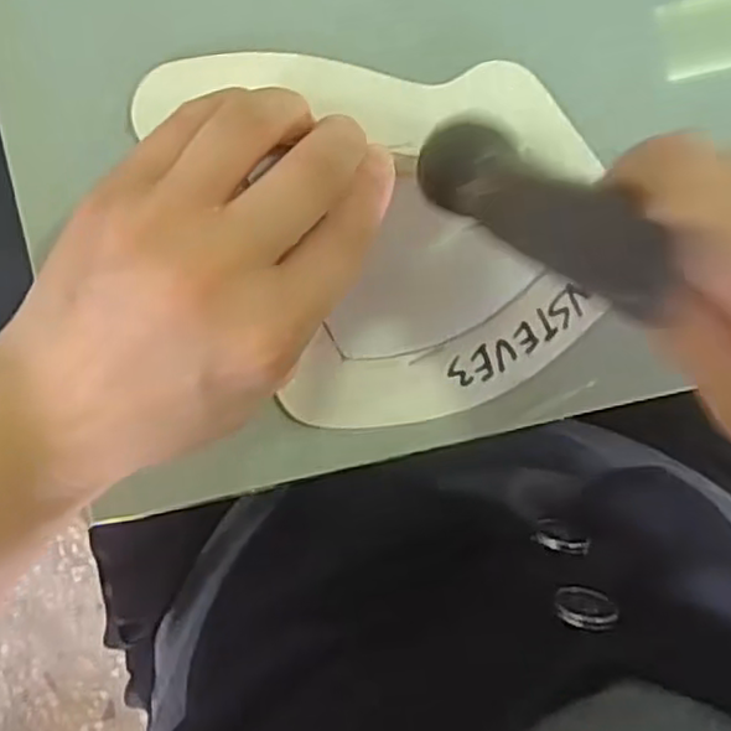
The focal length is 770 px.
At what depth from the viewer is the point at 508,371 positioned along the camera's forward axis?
0.896 ft

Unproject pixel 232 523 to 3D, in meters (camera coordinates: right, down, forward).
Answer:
(-0.066, 0.069, 0.393)

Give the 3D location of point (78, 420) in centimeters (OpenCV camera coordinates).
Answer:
(-7.7, 1.3, 20.7)

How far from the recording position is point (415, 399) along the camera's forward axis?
0.271 m

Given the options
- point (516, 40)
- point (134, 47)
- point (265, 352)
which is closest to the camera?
point (265, 352)

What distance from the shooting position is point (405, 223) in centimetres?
25.5

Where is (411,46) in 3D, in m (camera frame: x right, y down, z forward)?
(0.016, -0.104, 0.239)

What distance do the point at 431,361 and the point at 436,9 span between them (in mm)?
116

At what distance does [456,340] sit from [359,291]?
36 millimetres

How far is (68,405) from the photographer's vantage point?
0.205 meters

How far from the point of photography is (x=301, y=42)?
23.0 centimetres

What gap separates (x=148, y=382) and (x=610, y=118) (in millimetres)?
175

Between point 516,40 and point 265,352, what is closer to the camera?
point 265,352

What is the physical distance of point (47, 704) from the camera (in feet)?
3.615

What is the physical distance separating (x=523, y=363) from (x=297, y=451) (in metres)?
0.080

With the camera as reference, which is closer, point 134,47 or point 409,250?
point 134,47

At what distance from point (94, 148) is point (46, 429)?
0.289ft

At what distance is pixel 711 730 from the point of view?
0.209 metres

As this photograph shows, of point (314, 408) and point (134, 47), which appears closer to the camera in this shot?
point (134, 47)

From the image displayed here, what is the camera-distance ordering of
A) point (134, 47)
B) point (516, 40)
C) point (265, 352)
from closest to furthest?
point (265, 352) → point (134, 47) → point (516, 40)

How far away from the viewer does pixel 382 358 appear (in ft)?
0.869

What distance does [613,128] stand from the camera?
26.1 cm
